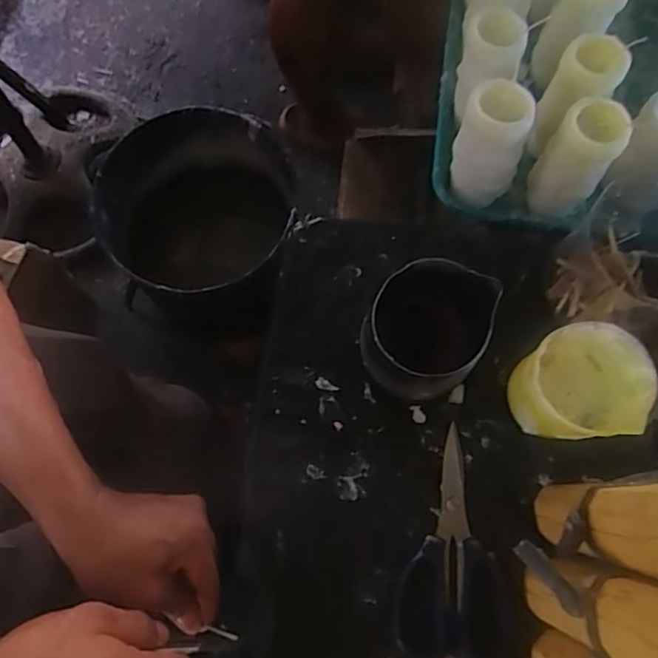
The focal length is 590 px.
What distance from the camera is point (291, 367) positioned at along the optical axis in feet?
1.557

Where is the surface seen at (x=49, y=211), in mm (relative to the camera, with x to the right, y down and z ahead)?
(-648, -273, 1373)

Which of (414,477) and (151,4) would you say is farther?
(151,4)

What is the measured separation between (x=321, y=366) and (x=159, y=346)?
81.7cm

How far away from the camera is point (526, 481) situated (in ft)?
1.494

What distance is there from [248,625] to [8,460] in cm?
19.9

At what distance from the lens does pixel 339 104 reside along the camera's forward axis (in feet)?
4.557

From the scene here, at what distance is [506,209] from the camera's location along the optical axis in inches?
21.81

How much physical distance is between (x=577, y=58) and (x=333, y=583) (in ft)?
1.490

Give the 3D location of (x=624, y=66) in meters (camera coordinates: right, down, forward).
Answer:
(0.235, -0.208, 0.471)

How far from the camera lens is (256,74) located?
152.1 cm

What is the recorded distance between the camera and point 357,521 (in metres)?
0.445

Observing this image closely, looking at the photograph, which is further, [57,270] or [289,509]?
[57,270]

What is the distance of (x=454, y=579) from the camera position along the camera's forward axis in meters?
0.431

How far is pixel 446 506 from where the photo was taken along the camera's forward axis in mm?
444

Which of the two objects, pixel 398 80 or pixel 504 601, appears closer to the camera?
pixel 504 601

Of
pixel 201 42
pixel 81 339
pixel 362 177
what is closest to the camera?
pixel 81 339

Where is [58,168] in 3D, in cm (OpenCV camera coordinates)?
(-61.7, -36.6, 135.0)

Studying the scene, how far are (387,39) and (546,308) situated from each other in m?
1.034

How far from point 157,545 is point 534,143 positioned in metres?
0.458

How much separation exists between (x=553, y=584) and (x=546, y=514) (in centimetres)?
11.4

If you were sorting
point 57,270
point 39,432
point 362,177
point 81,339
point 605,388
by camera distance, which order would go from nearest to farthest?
1. point 39,432
2. point 605,388
3. point 81,339
4. point 57,270
5. point 362,177

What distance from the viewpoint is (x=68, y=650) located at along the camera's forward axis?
32.6cm
